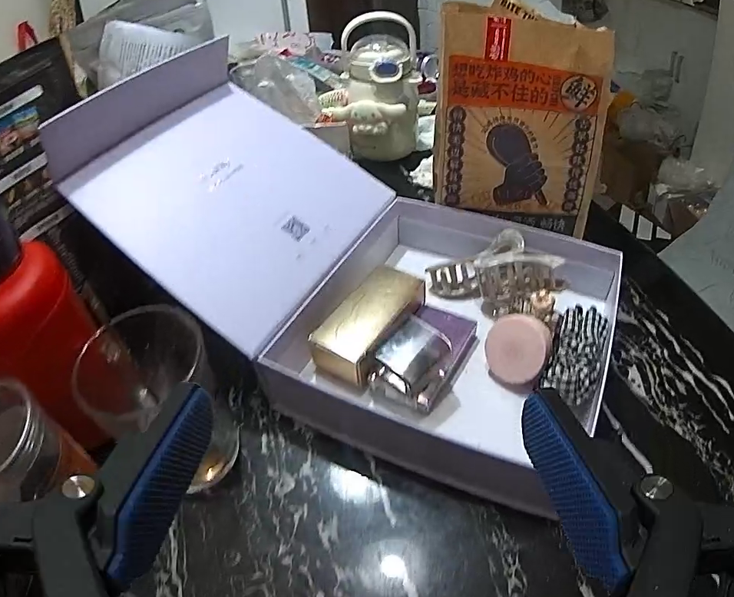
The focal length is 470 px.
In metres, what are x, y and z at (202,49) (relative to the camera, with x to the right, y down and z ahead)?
(-0.158, -0.235, 0.385)

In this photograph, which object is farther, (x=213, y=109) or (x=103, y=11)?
(x=103, y=11)

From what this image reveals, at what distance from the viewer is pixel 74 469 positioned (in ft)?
0.813

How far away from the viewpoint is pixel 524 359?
326 millimetres

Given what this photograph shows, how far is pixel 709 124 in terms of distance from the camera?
1.341 metres

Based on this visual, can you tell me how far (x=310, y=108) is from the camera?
529 millimetres

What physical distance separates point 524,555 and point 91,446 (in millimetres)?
321

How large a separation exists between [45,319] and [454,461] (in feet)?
0.886

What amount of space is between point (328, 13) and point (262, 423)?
386.0 cm

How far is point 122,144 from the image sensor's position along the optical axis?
1.167 ft

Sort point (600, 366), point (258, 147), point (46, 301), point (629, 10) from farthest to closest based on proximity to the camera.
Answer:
point (629, 10)
point (258, 147)
point (600, 366)
point (46, 301)

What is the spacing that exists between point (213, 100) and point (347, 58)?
0.207 m

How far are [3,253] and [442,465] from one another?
1.021 feet

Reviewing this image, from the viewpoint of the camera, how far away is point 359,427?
0.300 m

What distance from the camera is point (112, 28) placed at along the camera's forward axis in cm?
47.2

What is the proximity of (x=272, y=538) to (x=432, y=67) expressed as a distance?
829 mm

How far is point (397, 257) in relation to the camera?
1.515ft

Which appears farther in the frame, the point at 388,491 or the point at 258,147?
the point at 258,147

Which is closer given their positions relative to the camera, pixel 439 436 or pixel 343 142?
pixel 439 436

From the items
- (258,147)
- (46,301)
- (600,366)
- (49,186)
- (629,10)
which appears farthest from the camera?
(629,10)

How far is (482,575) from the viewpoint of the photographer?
0.246 meters

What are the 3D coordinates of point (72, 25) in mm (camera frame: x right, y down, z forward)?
(-433, -388, 503)

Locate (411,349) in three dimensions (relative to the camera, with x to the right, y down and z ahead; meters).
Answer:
(0.031, 0.036, 0.330)
